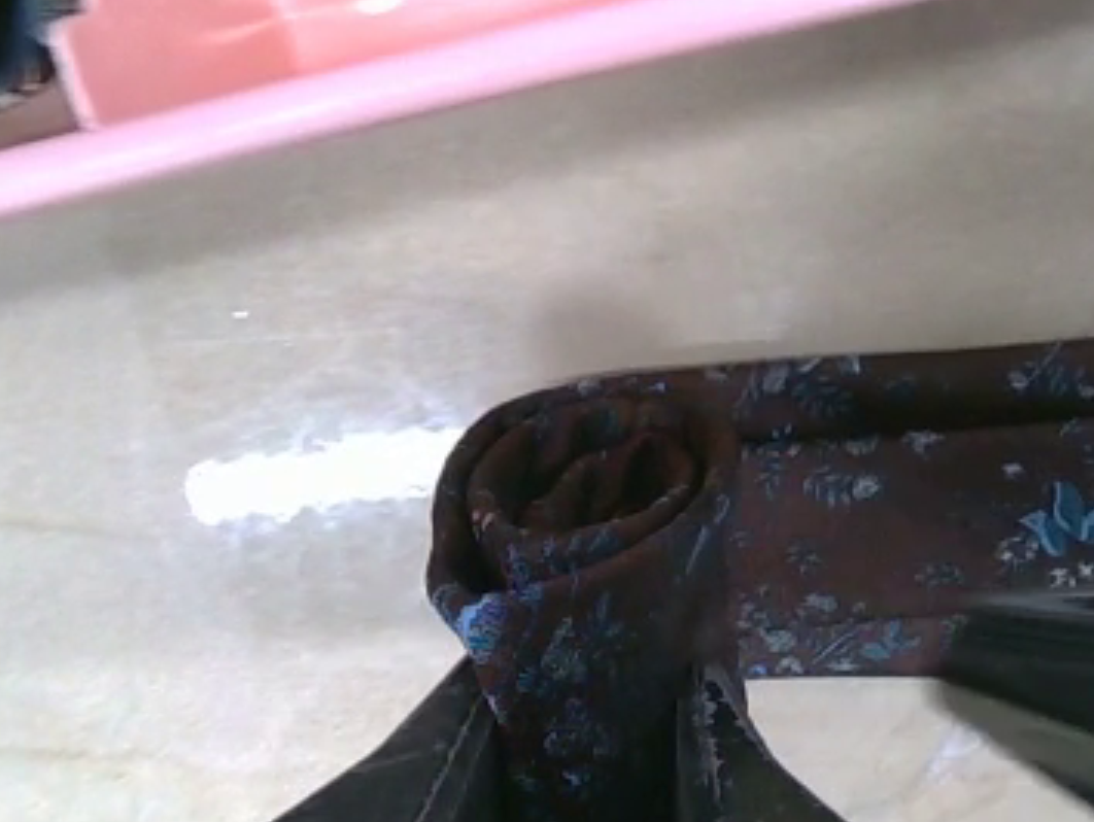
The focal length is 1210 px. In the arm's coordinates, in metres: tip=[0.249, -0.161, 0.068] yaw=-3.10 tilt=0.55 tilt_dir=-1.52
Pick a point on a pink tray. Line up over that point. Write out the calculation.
Pink tray: at (214, 57)
Where the gripper would land: (596, 684)
Error right in the image ≈ -0.045 m
Error up in the image ≈ 0.073 m
Image right, in the arm's axes = (cos(yaw), sin(yaw)) = (cos(-3.10), sin(-3.10)) = (-0.999, -0.042)
Image up, in the arm's axes = (-sin(yaw), cos(yaw)) = (0.042, -0.999)
Move = error right · image right + error up · image up = -0.045 · (-0.999, -0.042) + 0.073 · (0.042, -0.999) = (0.048, -0.071) m
Goal = tip + move = (0.249, -0.161) + (0.048, -0.071) = (0.297, -0.232) m
Length of the move = √(0.048² + (-0.071)²) = 0.086 m
Lined up already (within 0.02 m)? 0.086 ≥ 0.02, so no
